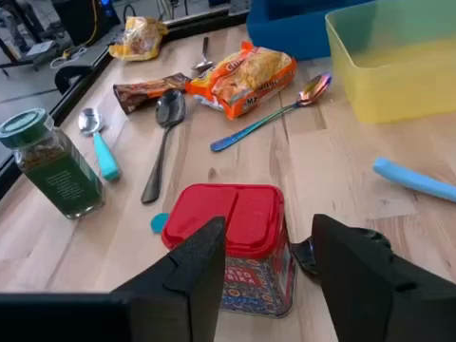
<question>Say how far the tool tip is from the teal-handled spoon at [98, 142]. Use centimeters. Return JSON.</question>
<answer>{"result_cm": 35.9}</answer>
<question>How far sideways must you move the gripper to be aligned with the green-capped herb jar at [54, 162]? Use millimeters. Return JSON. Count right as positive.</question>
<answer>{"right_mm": -182}</answer>
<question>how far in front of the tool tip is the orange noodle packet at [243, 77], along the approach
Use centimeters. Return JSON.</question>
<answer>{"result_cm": 30.8}</answer>
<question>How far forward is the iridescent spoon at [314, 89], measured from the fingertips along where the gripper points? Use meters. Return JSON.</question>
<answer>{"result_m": 0.289}</answer>
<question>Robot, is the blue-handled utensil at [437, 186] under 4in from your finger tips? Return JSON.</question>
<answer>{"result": false}</answer>
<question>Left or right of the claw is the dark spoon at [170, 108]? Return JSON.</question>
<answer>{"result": "left"}</answer>
